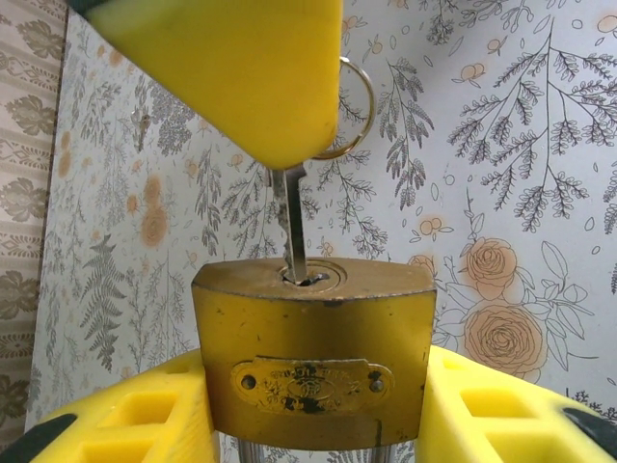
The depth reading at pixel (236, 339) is 7 centimetres.
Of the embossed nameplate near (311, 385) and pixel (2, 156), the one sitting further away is pixel (2, 156).
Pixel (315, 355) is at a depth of 7 centimetres.
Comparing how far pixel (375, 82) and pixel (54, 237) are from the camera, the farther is pixel (54, 237).
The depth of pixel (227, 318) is 7 centimetres.
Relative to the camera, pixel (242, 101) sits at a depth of 6 centimetres.
